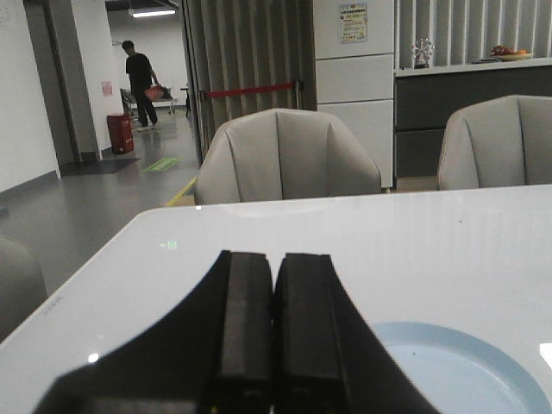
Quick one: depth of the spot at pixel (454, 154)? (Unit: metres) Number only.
1.029
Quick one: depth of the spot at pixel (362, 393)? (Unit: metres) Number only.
0.068
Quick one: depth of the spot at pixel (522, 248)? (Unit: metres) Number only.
0.614
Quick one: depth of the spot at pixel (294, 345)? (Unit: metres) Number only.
0.080
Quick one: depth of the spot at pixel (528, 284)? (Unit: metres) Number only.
0.519
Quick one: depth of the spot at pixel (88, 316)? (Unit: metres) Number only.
0.527
